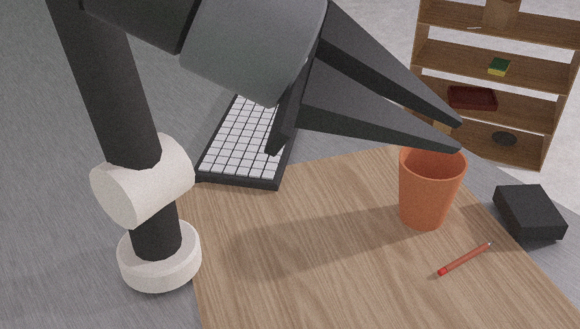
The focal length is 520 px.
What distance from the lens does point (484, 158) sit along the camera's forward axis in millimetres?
1943

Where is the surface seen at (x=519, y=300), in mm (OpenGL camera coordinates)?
(262, -155, -590)

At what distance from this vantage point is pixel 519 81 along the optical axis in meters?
1.759

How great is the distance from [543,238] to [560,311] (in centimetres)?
11.0

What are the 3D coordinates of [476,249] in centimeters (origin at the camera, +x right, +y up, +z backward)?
(23.1, -10.5, -64.1)

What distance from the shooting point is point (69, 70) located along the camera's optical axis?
103.6 centimetres

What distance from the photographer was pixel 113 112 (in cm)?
48.1

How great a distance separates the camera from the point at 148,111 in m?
0.510

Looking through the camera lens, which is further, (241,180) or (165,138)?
(241,180)

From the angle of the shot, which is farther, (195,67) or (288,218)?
(288,218)

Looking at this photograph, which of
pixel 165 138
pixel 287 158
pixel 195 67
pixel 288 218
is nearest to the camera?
pixel 195 67

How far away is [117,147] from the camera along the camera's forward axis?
499 mm

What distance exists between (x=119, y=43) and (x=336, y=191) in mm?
383

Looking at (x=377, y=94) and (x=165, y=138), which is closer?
(x=377, y=94)

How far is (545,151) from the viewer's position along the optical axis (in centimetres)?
184.0

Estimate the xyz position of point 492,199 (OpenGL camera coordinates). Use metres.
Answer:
(0.283, -0.048, -0.723)

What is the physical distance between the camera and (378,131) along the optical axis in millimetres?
260

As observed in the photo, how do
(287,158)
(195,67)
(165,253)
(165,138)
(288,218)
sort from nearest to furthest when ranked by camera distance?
(195,67) → (165,138) → (165,253) → (288,218) → (287,158)

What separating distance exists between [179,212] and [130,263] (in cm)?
13.0

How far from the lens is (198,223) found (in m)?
0.689

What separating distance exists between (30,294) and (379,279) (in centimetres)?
40.8

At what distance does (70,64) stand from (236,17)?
0.298 meters

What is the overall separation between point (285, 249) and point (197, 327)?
14.8 centimetres
